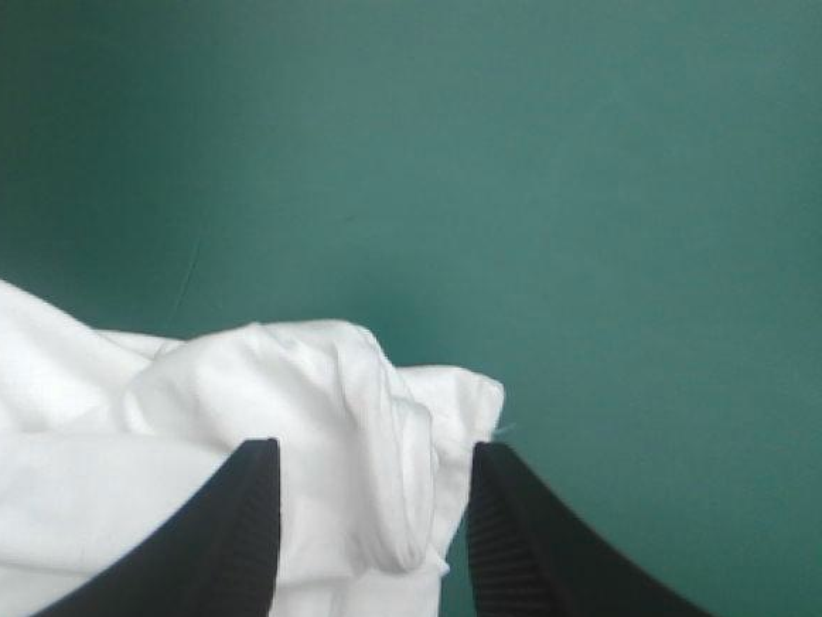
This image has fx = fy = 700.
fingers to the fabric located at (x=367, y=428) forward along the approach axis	0.060 metres
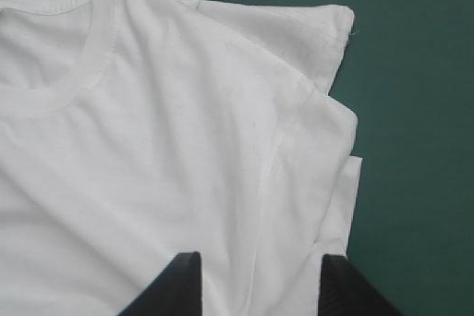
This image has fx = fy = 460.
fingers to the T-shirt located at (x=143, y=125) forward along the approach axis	0.231 metres
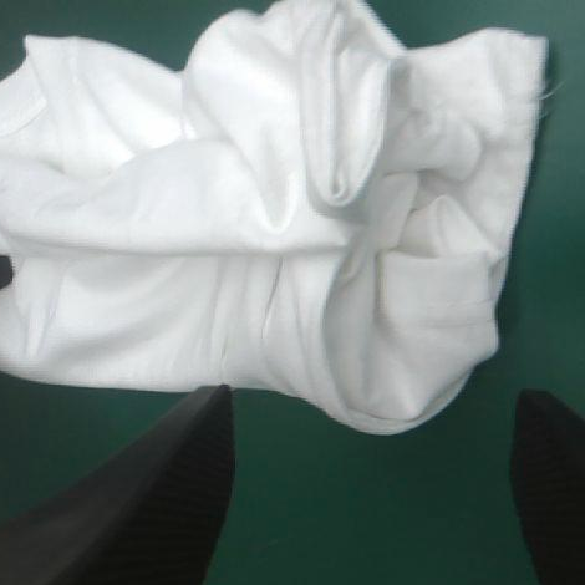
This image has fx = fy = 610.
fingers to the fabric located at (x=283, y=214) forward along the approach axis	0.063 metres
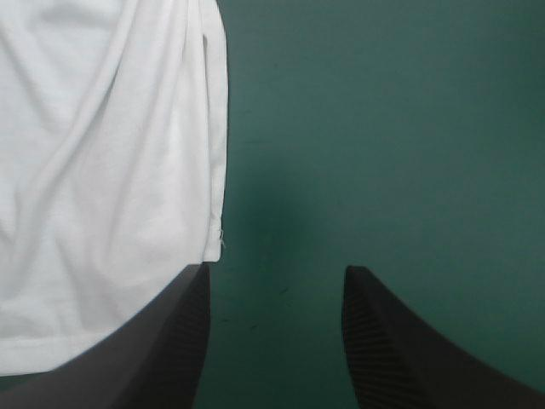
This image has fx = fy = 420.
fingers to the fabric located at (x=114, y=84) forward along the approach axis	0.184 metres
